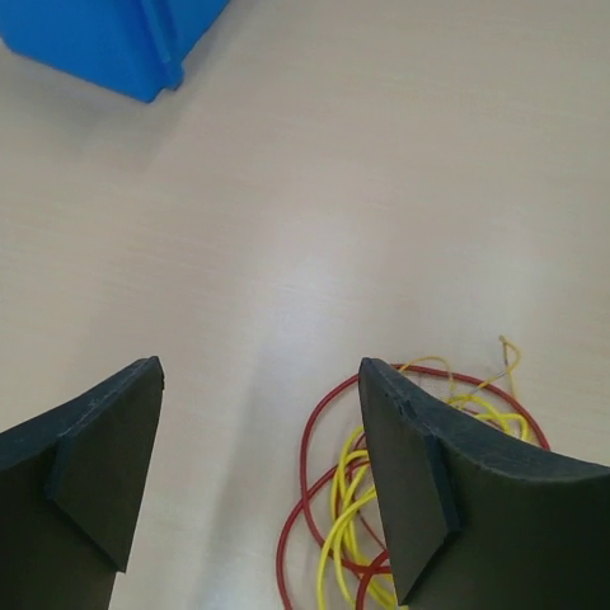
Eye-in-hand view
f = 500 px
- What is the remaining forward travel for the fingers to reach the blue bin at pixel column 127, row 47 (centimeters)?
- 22.9 cm
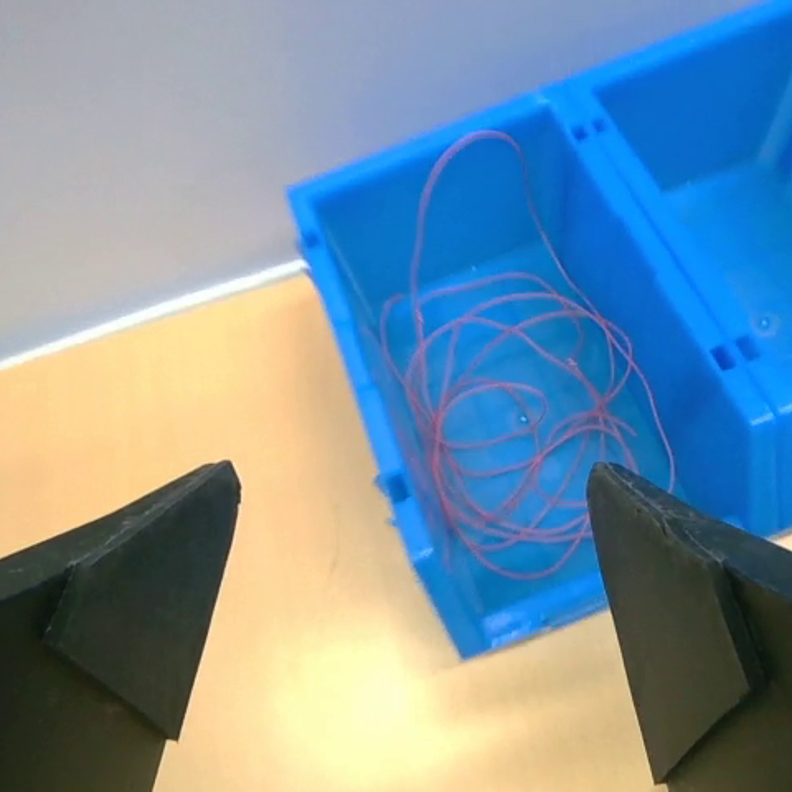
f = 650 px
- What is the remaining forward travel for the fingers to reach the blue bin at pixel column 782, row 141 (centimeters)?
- 29.0 cm
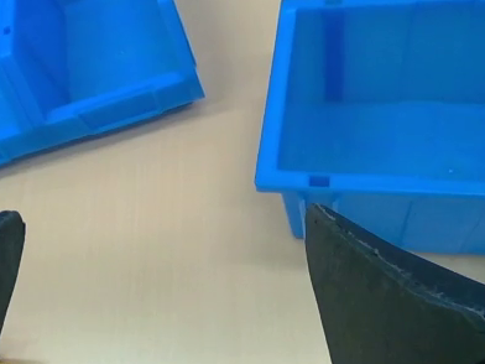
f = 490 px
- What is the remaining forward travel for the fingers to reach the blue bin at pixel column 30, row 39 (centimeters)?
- 29.9 cm
